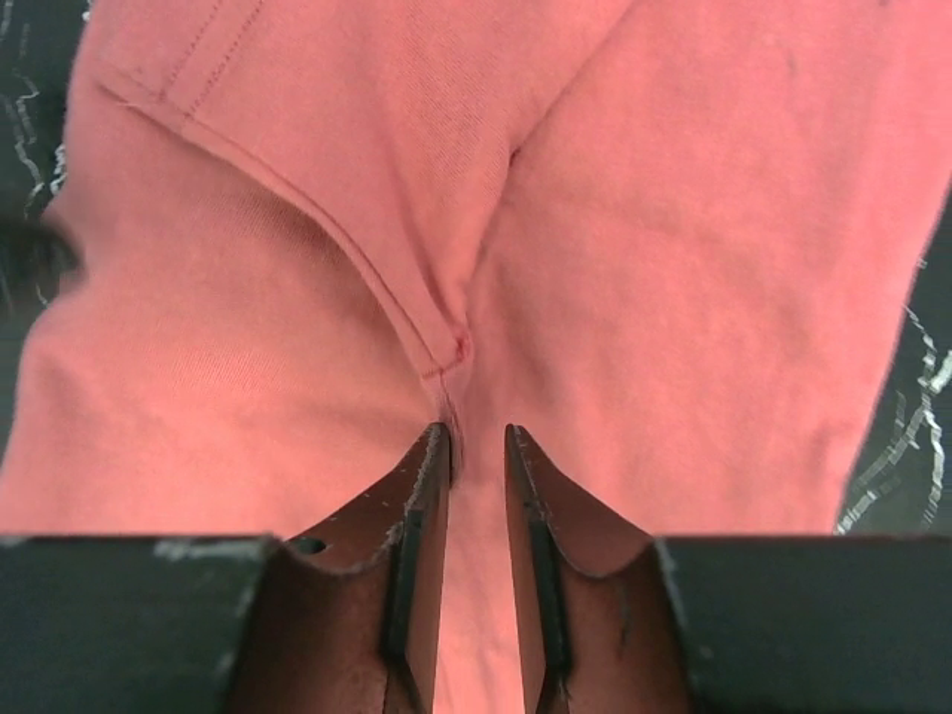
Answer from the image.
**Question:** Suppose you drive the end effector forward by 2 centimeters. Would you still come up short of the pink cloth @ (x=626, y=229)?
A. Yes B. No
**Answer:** A

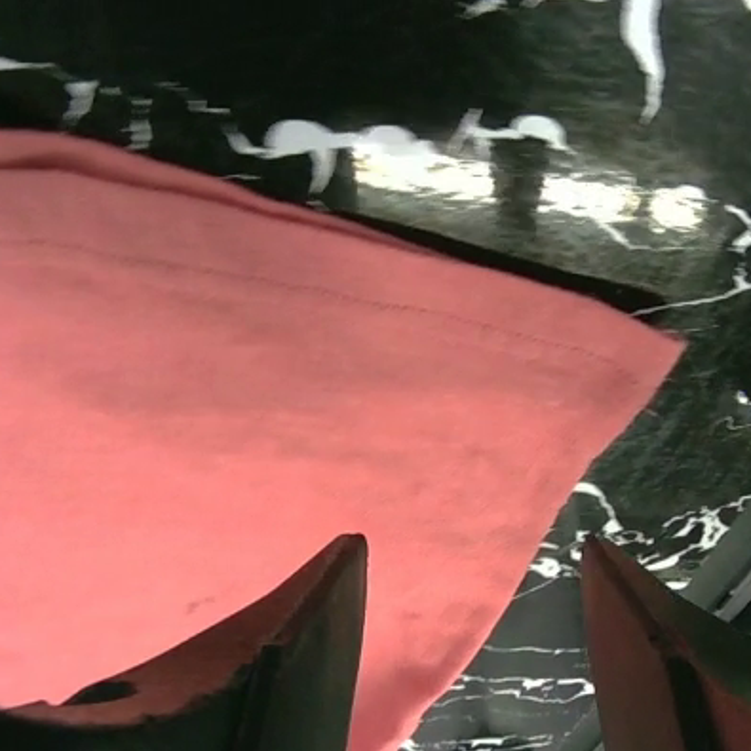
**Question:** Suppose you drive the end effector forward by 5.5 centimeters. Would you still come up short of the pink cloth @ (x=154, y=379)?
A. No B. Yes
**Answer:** A

